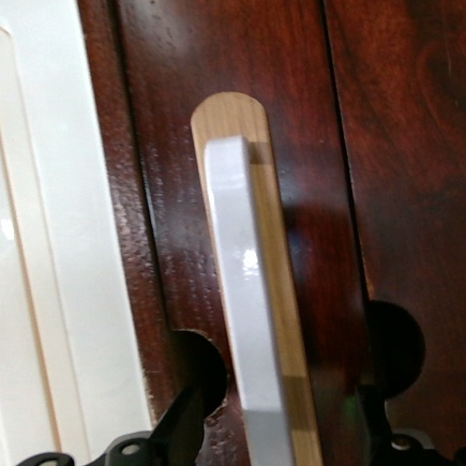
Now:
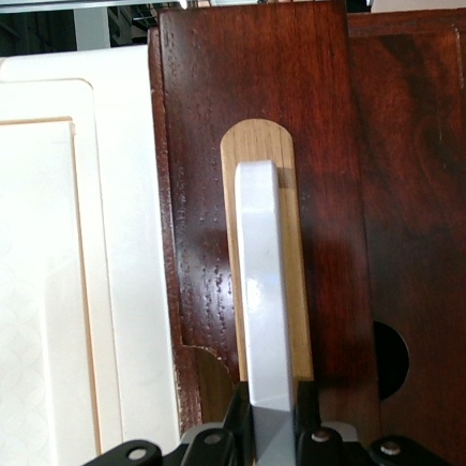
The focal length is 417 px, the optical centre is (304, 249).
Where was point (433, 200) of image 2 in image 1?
[444, 148]
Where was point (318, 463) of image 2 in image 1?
on the gripper
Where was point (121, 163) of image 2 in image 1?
[56, 129]
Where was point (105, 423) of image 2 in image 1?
[68, 442]
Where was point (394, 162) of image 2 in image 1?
[393, 103]
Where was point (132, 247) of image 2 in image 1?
[80, 232]
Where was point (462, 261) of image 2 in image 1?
out of view
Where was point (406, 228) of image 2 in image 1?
[413, 185]
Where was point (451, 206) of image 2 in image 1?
out of view
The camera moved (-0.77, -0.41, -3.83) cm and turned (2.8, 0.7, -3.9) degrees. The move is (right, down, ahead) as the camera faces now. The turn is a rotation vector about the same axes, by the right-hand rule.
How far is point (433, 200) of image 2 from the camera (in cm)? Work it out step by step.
Same point in image 1: (444, 148)
Lens distortion: small
With the camera's turn undone = (444, 148) rotated by (-2.8, -0.7, 3.9) degrees = (443, 179)
Disparity in y = 179 - 200 = -21 px
Pixels from centre = 179 - 249 = -70 px
Depth = (focal length * move down - pixels from centre * move ahead) / disparity = (417 * (-0.41) - (-70) * (-3.83)) / (-21) = (-170.97 - 268.1) / (-21) = -439.07 / (-21) = 20.9 cm
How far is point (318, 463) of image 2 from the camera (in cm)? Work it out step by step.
Same point in image 1: it moves with the camera, so can't triangulate
Estimated depth ≈ 10.0 cm
